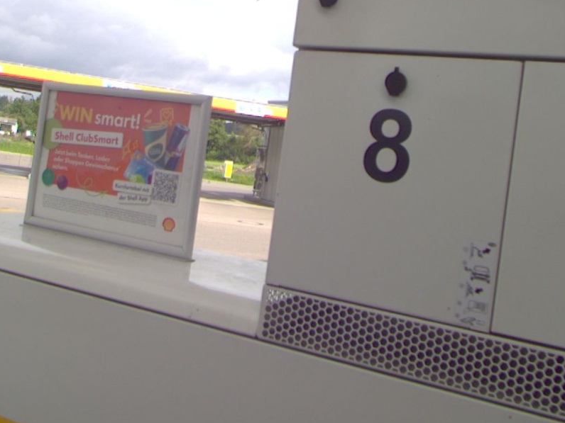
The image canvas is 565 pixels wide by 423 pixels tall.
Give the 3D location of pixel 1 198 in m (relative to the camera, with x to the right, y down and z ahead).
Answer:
(-6.90, -0.31, 16.63)

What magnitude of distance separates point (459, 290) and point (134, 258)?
5.05m

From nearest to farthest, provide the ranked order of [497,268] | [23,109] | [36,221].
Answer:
[23,109] < [36,221] < [497,268]

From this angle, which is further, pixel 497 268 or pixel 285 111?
pixel 285 111

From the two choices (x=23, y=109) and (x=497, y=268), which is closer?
(x=23, y=109)

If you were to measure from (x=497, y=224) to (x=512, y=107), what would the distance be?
17.0 ft

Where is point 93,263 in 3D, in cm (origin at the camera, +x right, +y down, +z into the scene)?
(-247, 65, 899)

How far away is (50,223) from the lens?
546 inches

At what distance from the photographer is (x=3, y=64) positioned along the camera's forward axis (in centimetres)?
2261

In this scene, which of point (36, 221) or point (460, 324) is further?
point (36, 221)

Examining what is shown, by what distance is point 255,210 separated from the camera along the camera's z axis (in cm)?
2483

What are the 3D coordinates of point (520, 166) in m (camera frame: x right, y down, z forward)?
(9.09, -1.74, 28.17)

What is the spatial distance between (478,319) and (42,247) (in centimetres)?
644

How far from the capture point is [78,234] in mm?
12976

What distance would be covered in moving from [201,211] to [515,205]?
12950 millimetres

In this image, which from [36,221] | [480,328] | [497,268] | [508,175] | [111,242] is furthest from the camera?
[508,175]

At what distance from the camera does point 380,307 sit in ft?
30.9

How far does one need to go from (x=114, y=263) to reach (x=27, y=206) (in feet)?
25.3

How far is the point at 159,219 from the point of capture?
1751 centimetres

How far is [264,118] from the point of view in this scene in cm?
3012

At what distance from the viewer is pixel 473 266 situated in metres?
11.3

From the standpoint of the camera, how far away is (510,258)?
68.5 ft

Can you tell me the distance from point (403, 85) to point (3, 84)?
58.5 feet
